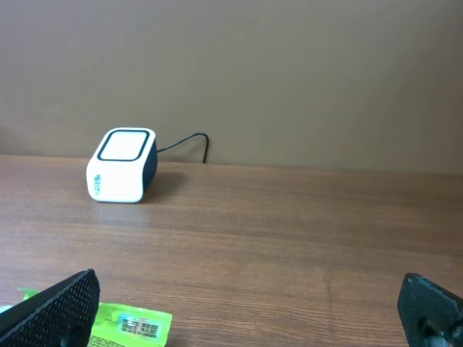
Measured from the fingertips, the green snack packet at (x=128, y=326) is 0.223 meters away.
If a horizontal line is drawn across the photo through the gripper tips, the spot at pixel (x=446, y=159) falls above it.
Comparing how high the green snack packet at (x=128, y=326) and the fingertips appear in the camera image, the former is lower.
